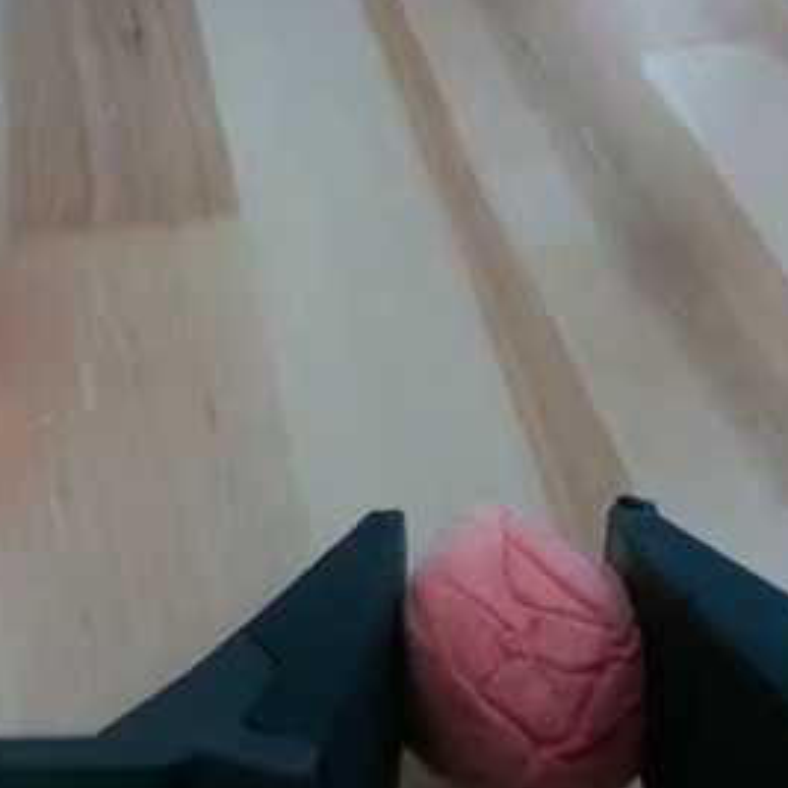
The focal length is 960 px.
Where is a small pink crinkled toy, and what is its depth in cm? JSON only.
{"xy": [517, 612], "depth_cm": 8.8}
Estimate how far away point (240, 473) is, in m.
0.13
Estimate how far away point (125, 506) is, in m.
0.13
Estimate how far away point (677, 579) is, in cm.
8.4
